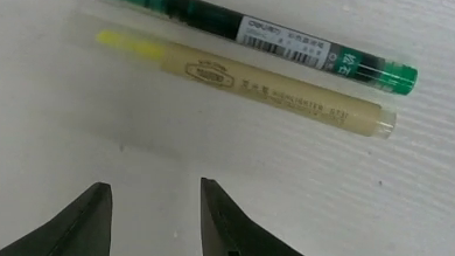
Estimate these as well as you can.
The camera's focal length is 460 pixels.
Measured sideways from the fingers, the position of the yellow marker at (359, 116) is 7.1 centimetres to the right.
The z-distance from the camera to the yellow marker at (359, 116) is 16.1 centimetres.
